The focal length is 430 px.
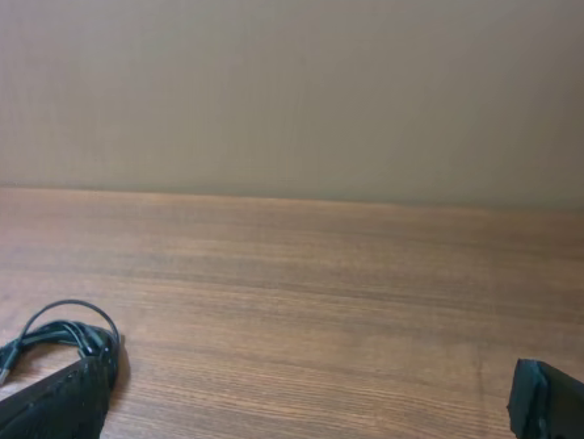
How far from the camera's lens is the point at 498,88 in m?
0.535

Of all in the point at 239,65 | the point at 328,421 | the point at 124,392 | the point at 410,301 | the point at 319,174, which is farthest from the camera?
the point at 319,174

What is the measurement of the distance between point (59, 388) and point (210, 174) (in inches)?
24.60

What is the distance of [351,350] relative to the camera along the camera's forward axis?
1.190 ft

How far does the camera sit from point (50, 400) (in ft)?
0.251

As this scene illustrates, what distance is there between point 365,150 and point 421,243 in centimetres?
17.2

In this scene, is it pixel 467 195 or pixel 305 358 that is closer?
pixel 305 358

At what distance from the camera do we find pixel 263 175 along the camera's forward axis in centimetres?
66.9

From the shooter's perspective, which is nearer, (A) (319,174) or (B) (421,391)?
(B) (421,391)

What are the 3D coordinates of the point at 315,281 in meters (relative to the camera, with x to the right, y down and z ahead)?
(0.026, 0.067, 0.457)

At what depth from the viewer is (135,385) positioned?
1.137 ft

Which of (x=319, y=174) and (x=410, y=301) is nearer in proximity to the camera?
(x=410, y=301)

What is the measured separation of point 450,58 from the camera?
0.533 meters

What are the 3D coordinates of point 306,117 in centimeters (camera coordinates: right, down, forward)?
(2.2, -14.6, 61.2)

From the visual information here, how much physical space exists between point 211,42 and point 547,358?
546mm

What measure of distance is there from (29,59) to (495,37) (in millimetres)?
670

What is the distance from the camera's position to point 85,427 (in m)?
0.088

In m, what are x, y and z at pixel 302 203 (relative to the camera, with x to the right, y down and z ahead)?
(0.017, -0.025, 0.643)

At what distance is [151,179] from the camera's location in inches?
28.30

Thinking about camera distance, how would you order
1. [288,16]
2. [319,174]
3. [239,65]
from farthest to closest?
[319,174] → [239,65] → [288,16]

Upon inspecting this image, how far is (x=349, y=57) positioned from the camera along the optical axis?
56.1cm

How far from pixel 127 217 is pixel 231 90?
0.238 metres

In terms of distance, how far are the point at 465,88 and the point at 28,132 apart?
0.692m
